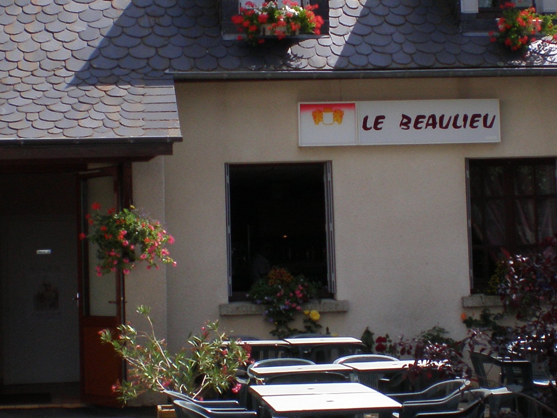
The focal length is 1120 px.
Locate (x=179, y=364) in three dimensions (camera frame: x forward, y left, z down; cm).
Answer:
(1075, 93, 147)

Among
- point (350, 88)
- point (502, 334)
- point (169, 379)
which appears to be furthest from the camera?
point (350, 88)

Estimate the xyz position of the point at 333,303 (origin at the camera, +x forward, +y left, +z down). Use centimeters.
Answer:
(1274, -62, 106)

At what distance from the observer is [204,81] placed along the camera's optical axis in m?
12.7

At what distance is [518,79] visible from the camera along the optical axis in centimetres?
1319

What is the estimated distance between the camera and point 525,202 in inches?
528

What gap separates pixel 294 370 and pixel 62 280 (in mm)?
5634

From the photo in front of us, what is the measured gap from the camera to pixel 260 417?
24.3 feet

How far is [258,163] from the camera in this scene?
12.8 meters

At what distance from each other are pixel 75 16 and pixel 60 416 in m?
4.54

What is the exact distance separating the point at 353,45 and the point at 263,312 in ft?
10.5

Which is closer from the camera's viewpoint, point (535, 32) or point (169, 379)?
point (169, 379)

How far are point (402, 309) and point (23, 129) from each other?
474 centimetres

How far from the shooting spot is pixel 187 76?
40.9 feet

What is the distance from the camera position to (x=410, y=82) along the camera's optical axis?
1293cm

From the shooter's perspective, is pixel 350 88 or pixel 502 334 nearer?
pixel 502 334

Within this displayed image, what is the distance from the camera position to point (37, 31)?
12809 millimetres

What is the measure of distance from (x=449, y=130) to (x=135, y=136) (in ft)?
12.8

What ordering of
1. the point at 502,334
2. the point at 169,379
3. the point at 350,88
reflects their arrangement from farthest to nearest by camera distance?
the point at 350,88 → the point at 169,379 → the point at 502,334

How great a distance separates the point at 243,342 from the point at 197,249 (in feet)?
5.39

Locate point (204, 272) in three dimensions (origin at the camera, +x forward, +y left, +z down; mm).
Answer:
(12645, 826, 700)

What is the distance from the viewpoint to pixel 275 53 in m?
12.7
